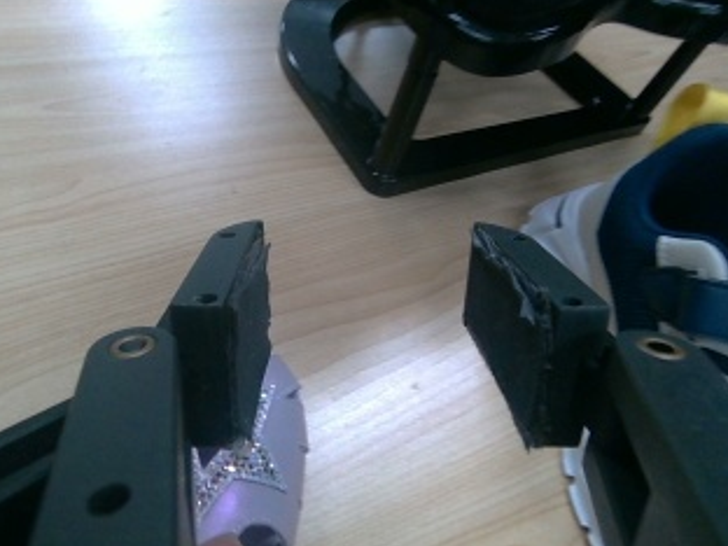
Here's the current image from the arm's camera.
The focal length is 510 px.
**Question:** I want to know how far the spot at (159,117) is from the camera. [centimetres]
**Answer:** ~28.7 cm

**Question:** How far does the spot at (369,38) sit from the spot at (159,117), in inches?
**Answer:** ~7.5 in

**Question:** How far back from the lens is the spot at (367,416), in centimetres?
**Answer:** ~21.4 cm

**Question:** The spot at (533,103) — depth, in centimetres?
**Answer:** ~40.1 cm

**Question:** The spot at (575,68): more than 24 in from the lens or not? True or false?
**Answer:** false

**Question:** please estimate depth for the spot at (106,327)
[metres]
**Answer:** ~0.206 m

